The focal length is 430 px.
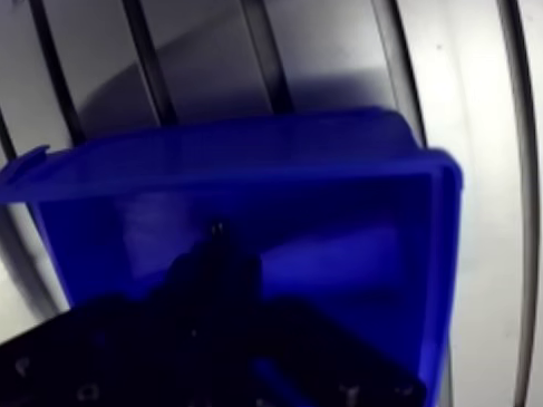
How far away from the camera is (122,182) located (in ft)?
0.373

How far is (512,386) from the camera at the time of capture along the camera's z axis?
0.686ft

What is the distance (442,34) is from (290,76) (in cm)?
6.3

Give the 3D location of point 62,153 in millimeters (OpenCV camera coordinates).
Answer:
(-90, -22, 168)

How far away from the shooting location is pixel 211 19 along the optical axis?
0.161 m

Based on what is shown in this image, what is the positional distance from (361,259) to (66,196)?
0.126 m

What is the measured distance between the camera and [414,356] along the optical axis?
5.62 inches

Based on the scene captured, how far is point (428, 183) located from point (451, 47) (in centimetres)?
7.6

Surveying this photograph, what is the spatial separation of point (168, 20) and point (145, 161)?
0.071 metres

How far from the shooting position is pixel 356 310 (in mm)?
196

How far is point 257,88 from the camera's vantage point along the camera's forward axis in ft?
0.558

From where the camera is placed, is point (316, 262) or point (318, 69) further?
point (316, 262)

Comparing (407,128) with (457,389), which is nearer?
(407,128)

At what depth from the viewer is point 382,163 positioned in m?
0.097

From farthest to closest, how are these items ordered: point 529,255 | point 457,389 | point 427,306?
point 457,389, point 529,255, point 427,306

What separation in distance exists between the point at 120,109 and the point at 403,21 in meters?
0.126

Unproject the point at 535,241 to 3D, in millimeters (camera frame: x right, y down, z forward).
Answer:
(128, 18, 178)

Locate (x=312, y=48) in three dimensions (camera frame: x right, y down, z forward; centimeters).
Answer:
(1.6, -6.1, 15.9)

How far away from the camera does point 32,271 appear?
23.2cm

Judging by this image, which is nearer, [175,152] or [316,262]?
[175,152]

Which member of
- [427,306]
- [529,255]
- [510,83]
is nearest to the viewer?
[427,306]

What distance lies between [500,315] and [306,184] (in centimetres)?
12.2

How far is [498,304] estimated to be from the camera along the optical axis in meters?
0.189
